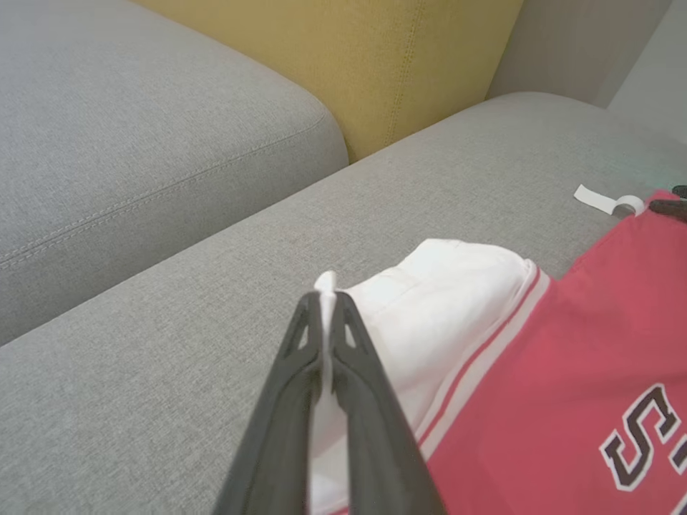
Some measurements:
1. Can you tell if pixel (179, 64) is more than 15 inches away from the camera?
yes
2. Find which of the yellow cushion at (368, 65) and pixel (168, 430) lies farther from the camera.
the yellow cushion at (368, 65)
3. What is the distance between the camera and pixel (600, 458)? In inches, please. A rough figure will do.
around 6 inches
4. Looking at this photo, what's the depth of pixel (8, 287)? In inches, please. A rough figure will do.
around 11 inches
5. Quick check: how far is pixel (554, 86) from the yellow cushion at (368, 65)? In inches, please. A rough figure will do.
around 14 inches
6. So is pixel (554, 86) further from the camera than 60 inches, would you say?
no
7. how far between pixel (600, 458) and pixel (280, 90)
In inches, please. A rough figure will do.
around 20 inches
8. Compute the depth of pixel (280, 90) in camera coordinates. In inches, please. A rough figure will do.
around 20 inches
